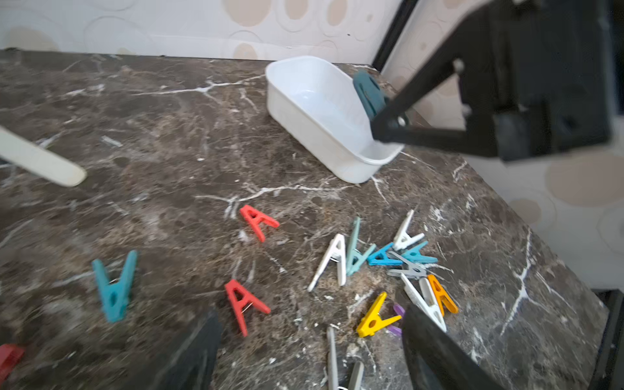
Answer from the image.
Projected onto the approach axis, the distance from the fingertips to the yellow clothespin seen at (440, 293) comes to 0.137 meters.
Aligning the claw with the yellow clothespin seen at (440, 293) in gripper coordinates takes 0.171 meters to the right and 0.149 meters down.
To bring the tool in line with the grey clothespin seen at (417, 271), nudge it right.
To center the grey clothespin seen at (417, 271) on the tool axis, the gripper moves 0.146 meters to the right and 0.134 meters down.
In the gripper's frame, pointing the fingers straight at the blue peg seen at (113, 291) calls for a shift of 0.166 meters to the left and 0.065 meters down.
